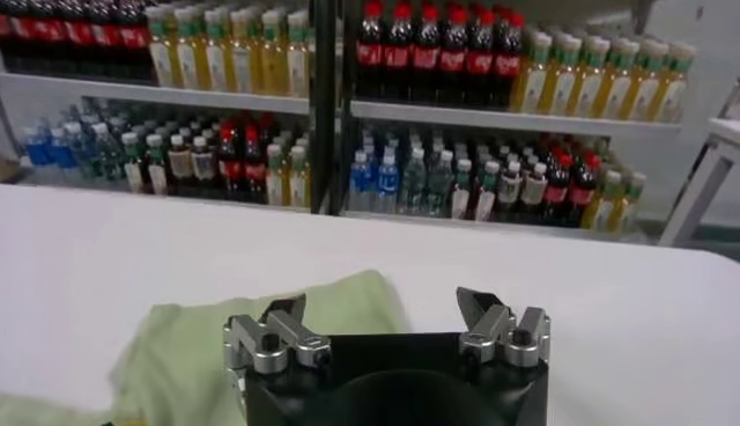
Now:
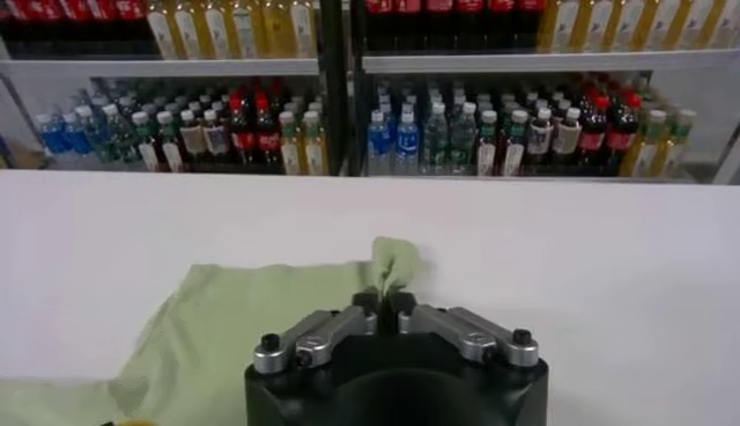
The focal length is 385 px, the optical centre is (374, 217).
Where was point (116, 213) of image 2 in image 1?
[119, 233]
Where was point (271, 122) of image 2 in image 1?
[258, 153]
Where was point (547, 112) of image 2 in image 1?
[517, 165]
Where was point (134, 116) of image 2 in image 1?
[124, 136]
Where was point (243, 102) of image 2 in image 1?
[233, 132]
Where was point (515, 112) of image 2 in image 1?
[488, 163]
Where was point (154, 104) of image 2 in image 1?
[144, 127]
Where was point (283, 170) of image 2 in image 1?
[266, 200]
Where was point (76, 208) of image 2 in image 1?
[82, 226]
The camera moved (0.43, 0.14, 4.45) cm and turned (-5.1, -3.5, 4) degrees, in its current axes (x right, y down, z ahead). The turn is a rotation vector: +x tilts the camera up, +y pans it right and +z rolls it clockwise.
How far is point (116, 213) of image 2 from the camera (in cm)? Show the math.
Same point in image 1: (119, 233)
Lens distortion: small
With the camera's turn undone = (119, 233) rotated by (5.1, 3.5, -4) degrees = (152, 215)
Disparity in x = 152 - 116 = 36 px
Pixels from centre = 152 - 374 = -222 px
Depth = (focal length * move right - pixels from centre * move ahead) / disparity = (385 * 0.43 - (-222) * 4.45) / 36 = (165.55 - (-987.9)) / 36 = 1153.45 / 36 = 32.0 cm
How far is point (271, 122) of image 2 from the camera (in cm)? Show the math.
Same point in image 1: (258, 153)
Lens distortion: small
With the camera's turn undone = (258, 153) rotated by (5.1, 3.5, -4) degrees = (276, 126)
Disparity in x = 276 - 271 = 5 px, too small to triangulate
Estimated depth ~ 105.9 cm
